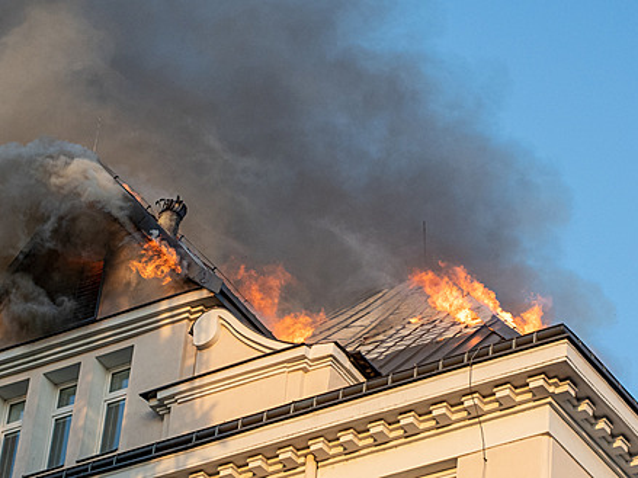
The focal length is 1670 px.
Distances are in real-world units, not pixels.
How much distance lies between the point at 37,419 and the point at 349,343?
16.6 feet

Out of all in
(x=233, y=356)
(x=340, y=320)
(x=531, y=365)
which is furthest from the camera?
(x=340, y=320)

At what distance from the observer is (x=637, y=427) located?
20.0 m

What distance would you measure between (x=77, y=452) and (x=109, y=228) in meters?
4.46

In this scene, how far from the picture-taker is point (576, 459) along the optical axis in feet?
64.3

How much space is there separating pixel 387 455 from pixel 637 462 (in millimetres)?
3047

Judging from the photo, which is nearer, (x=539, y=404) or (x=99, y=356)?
(x=539, y=404)

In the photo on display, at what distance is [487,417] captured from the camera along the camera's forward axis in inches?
779

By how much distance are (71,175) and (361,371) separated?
8.26 meters

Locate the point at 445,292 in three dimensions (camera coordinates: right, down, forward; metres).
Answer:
(2.12, 0.90, 27.85)

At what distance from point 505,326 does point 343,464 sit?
572 cm

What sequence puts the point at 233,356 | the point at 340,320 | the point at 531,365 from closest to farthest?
the point at 531,365 < the point at 233,356 < the point at 340,320

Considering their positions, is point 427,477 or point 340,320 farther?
point 340,320

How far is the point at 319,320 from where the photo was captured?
95.2 feet

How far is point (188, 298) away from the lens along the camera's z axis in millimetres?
24748

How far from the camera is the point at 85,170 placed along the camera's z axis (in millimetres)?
28902

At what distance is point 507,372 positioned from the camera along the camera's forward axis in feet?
63.7

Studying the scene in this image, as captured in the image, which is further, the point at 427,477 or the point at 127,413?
the point at 127,413

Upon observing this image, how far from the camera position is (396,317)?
27414 millimetres

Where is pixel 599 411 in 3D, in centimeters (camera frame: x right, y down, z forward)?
(332, 205, 1971)

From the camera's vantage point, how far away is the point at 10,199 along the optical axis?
29.8 metres

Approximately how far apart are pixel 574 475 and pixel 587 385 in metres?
1.08

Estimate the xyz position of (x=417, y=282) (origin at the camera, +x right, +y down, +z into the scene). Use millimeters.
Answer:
(1726, 761, 29067)
